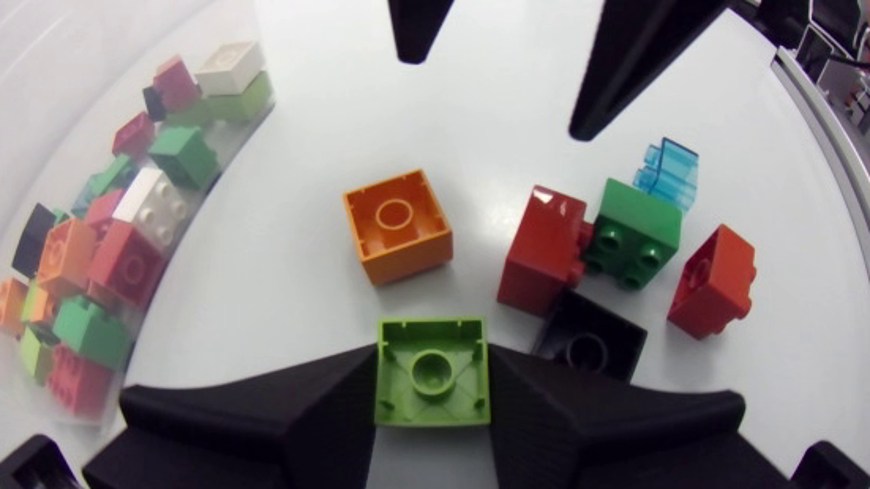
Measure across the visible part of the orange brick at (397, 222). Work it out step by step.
True size ≈ 3.6 cm
Edges: (384, 180), (413, 272)
Size in the image = √((413 - 384)² + (272 - 180)²) = 96 px
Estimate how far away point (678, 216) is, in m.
0.105
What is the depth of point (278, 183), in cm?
16.6
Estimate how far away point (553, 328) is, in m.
0.112
